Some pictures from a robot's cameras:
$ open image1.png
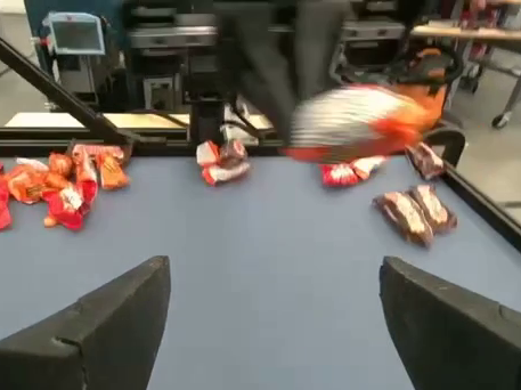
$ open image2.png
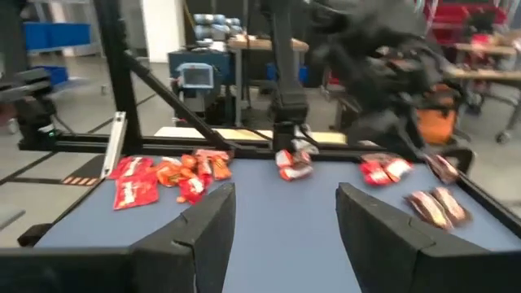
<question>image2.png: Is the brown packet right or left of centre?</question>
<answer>right</answer>
